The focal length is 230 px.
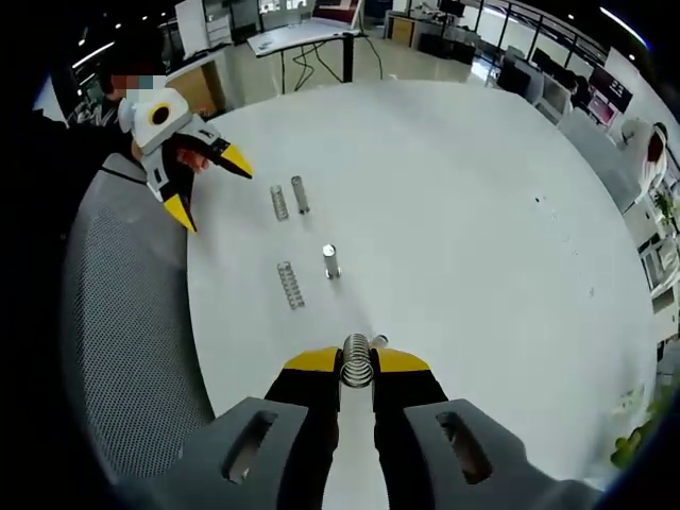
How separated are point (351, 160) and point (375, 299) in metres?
0.214

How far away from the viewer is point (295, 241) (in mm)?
265

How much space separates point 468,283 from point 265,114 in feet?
1.651

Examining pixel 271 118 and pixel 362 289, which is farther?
pixel 271 118

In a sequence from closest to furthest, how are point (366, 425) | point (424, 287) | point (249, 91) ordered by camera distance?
point (366, 425) → point (424, 287) → point (249, 91)

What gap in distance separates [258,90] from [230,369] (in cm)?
274.4

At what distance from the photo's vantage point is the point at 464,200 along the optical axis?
11.74 inches

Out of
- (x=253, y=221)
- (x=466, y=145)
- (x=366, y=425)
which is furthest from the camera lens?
(x=466, y=145)

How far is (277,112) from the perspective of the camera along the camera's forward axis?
0.410 metres

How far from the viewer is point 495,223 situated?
0.281 metres

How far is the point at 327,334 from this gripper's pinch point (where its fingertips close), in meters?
0.098

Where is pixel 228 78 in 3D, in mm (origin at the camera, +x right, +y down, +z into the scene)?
(-1175, -1714, 1486)

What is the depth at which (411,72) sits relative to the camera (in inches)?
89.60

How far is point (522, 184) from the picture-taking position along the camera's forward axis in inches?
12.85

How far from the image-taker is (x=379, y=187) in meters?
0.304

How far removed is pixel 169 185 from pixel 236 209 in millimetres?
116

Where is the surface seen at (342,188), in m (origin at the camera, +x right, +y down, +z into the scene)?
(-0.008, -0.087, 0.302)

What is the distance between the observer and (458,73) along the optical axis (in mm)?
2465

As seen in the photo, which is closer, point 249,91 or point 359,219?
point 359,219

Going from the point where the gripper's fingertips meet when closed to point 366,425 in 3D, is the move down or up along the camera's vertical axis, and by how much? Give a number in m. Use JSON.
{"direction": "down", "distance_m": 0.110}

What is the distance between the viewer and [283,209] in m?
0.284

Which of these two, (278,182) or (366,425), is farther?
(278,182)

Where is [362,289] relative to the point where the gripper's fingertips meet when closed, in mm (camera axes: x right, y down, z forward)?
(12, -21, 114)

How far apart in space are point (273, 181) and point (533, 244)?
0.417m

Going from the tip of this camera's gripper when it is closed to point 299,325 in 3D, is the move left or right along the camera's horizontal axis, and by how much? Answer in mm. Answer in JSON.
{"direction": "left", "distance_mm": 55}

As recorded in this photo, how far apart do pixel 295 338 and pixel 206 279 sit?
13.8cm

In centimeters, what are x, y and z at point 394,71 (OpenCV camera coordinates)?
(62.2, -240.8, 225.5)
